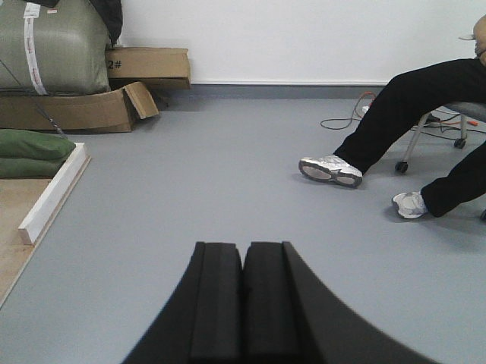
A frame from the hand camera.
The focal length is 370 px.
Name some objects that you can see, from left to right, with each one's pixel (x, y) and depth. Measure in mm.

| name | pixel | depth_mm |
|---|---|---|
| green folded cloth | [23, 153] | 1712 |
| white wooden plank | [33, 227] | 1407 |
| black cable | [40, 110] | 2076 |
| large green bag | [59, 51] | 1971 |
| cardboard box | [118, 110] | 2145 |
| cardboard box | [156, 67] | 2310 |
| white sneaker | [329, 168] | 1755 |
| white sneaker | [411, 205] | 1553 |
| gray office chair | [474, 111] | 1568 |

